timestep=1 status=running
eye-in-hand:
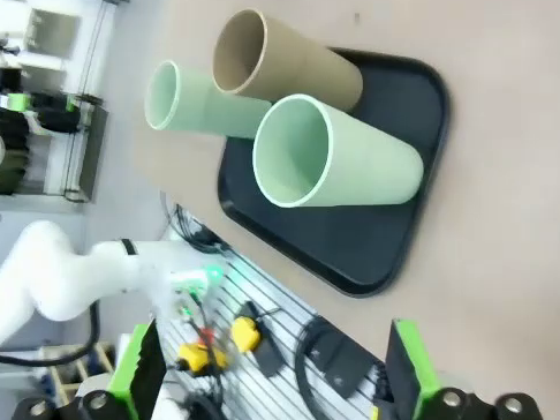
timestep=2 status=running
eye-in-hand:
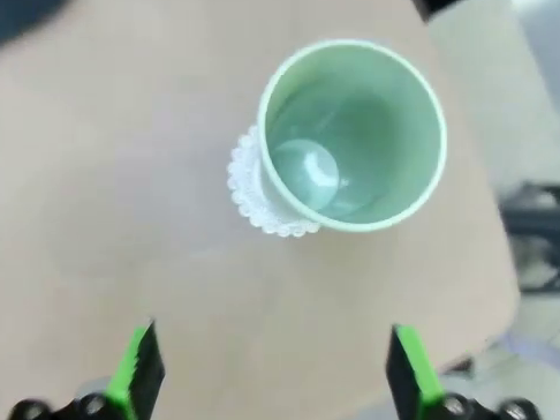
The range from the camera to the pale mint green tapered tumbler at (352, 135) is 283 mm.
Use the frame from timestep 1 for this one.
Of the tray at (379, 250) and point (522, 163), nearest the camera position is point (522, 163).
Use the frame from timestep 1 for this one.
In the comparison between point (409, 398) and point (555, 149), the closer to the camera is point (409, 398).
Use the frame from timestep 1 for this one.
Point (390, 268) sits 427 mm from the camera.
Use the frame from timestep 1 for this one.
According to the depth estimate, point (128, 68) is 3251 mm from the camera.
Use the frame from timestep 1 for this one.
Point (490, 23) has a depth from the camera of 350 mm.
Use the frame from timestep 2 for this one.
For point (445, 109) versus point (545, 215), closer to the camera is point (445, 109).
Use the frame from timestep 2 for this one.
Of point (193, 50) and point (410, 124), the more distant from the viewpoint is point (193, 50).
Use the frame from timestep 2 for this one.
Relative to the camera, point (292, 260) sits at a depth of 331 mm.
